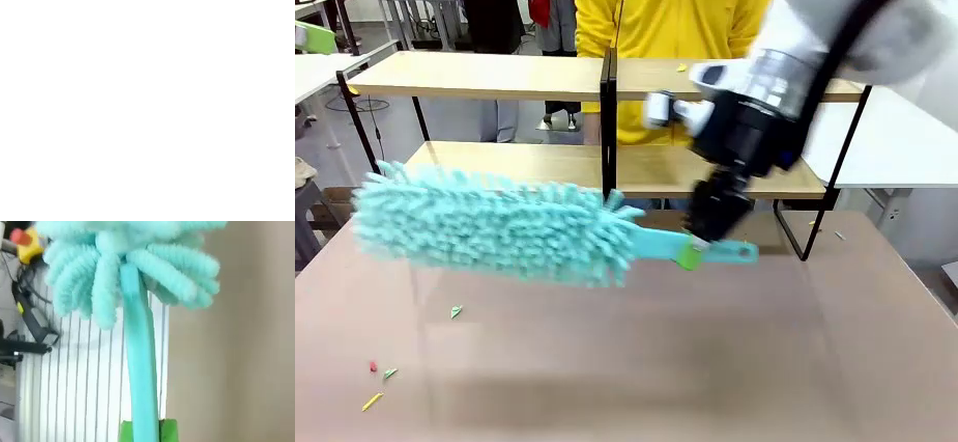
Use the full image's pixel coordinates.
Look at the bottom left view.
Based on this photo, what's the distance between pixel (28, 416) and the red stop button @ (21, 235)? [centimeters] ~45.7 cm
How much is the distance from pixel (104, 410) to pixel (11, 258)? [centimeters] My estimate is 48.5 cm.
Pixel (146, 436) is how far from pixel (283, 322)? [centimeters] Somewhere around 30.4 cm.
Is the distance from the camera to pixel (104, 410) greater than the distance to pixel (222, 344)? Answer yes or no. yes
Farther one, pixel (102, 416) or pixel (146, 436)? I think pixel (102, 416).
